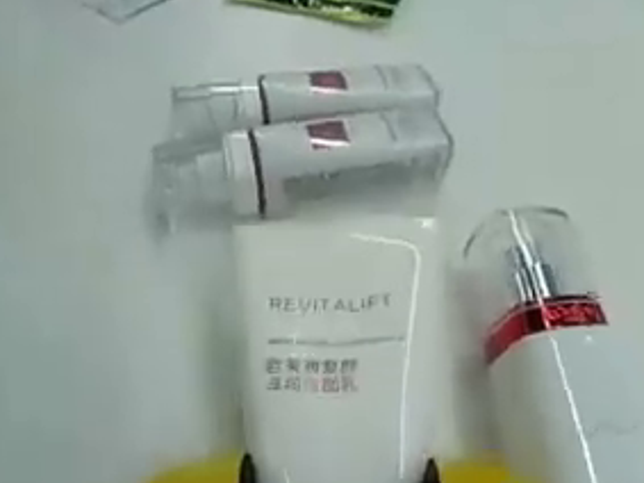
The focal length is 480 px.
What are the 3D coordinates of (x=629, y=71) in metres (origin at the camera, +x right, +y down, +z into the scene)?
(0.234, -0.132, 0.299)

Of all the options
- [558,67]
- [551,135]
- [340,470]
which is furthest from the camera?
[558,67]

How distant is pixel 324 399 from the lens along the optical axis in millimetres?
109

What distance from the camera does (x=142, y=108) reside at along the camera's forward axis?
9.31 inches

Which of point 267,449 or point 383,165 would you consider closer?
point 267,449

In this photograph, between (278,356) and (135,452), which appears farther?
(135,452)

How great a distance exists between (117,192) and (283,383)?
0.14 meters

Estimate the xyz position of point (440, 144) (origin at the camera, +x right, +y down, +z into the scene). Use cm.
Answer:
(4.9, -4.0, 19.3)

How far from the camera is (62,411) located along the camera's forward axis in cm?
14.9

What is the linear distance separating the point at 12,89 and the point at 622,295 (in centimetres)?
35.6

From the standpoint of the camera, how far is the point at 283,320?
117 millimetres

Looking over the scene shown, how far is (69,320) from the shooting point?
0.553ft

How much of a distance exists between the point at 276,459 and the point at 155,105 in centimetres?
19.6

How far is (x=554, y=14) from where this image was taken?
0.33 m

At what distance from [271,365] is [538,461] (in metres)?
0.09

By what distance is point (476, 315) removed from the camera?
0.575 feet

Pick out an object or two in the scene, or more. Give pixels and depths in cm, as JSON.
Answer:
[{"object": "white tube", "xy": [333, 468], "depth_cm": 10.3}, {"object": "bottle", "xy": [567, 377], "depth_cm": 12.8}, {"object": "wide white bench", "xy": [60, 285], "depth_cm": 17.6}]

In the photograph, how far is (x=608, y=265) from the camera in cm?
19.5
